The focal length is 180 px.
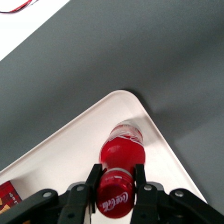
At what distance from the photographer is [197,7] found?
26.5 centimetres

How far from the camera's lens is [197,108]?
278mm

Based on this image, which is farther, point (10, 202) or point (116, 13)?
point (10, 202)

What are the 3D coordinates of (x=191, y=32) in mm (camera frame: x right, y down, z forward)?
(124, -124, 270)

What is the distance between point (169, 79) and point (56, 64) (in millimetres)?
196

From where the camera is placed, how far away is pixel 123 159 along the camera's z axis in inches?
6.18

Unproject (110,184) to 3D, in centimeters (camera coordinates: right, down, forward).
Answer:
(-0.1, 4.7, 11.8)

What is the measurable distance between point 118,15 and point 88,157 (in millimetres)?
248

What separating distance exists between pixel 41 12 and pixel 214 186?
422 millimetres

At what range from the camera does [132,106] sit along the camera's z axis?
0.980 feet

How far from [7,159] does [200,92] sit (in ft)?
1.222

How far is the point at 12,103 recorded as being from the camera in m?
0.348

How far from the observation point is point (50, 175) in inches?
13.59

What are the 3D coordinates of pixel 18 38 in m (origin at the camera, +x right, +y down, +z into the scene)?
(-0.169, -0.134, 0.339)

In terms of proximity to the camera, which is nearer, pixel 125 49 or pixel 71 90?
pixel 125 49

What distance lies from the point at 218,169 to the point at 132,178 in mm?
224

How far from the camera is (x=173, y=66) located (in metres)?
0.280

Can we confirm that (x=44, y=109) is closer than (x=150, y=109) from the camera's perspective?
No

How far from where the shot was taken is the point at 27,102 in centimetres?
34.1

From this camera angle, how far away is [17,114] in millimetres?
348

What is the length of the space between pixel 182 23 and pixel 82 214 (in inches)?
11.48
